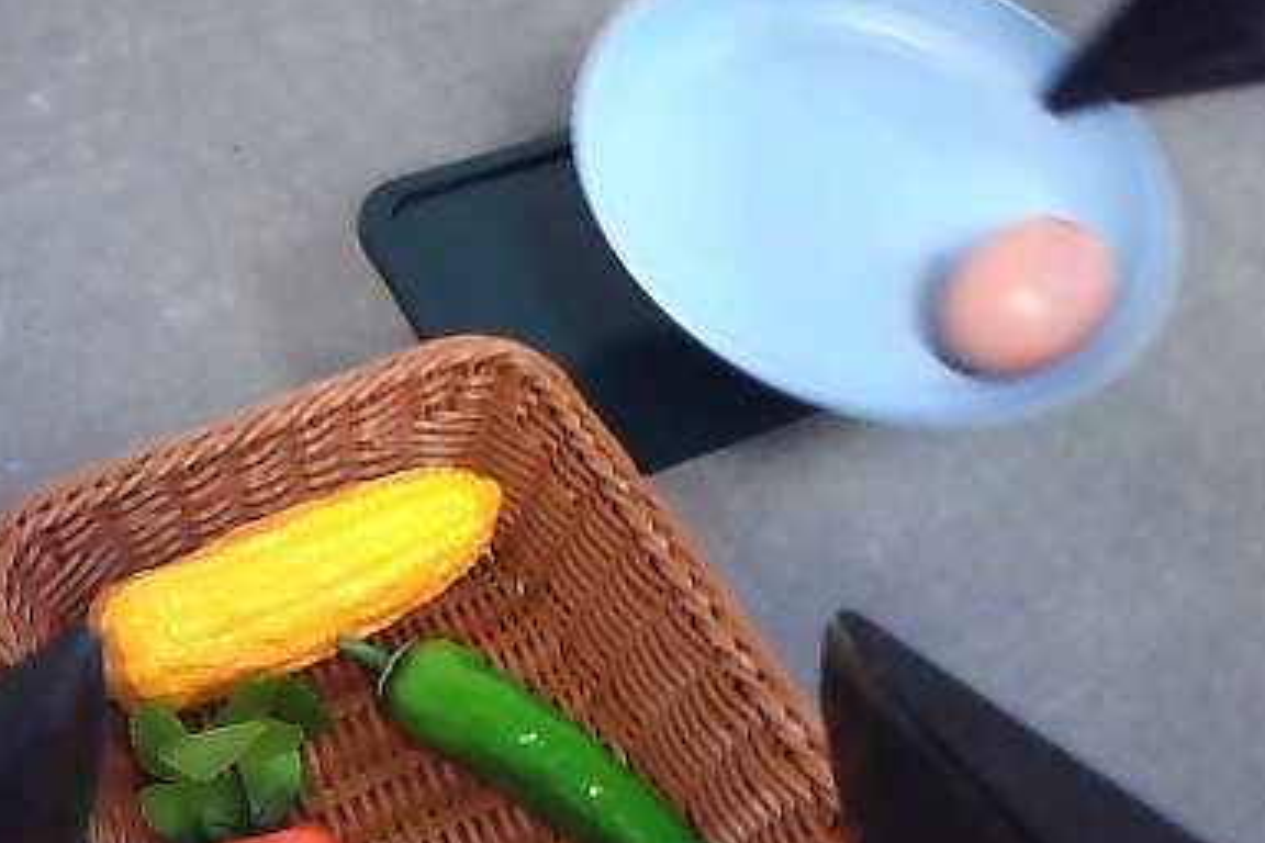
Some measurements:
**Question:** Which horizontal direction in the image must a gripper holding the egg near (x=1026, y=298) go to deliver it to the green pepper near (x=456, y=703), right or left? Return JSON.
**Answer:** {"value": "left"}

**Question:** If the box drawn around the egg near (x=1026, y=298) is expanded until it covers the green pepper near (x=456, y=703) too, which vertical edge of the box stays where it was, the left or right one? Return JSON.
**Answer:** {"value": "right"}

